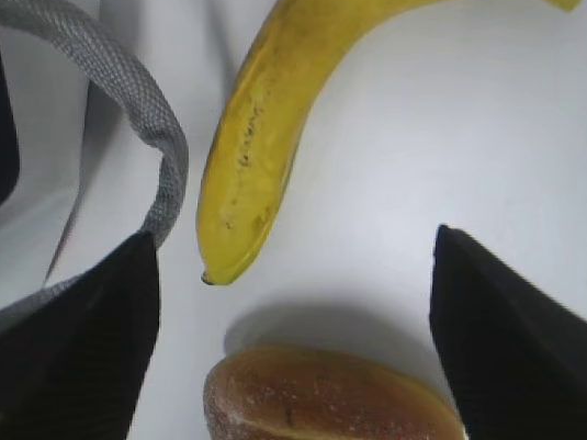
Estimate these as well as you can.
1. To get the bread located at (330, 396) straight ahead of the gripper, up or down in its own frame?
down
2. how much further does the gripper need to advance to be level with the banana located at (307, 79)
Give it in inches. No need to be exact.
about 4 inches
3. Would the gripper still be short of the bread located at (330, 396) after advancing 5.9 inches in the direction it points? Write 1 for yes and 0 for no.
0
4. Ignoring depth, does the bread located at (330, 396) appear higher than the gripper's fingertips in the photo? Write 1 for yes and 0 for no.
0
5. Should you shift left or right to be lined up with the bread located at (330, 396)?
right
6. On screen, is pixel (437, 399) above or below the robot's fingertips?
below
